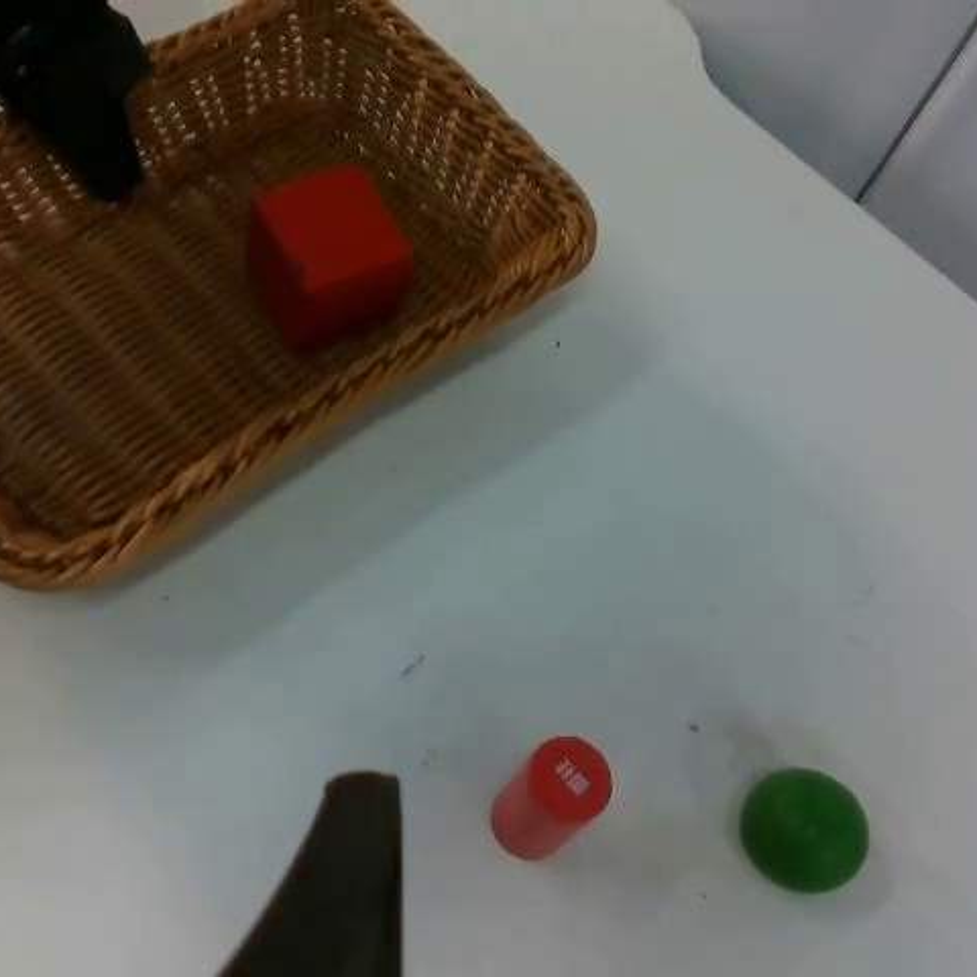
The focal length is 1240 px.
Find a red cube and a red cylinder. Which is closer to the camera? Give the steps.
Red cube: pixel (330, 253), depth ≈ 48.1 cm
Red cylinder: pixel (554, 800), depth ≈ 39.9 cm
Comparison: 39.9 < 48.1
Answer: red cylinder
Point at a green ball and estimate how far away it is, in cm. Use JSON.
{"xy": [807, 827], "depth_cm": 43.0}
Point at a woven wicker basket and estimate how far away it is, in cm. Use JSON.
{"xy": [200, 487], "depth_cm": 43.7}
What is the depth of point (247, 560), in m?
0.488
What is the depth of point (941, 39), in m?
0.580
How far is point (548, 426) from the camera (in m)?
0.540
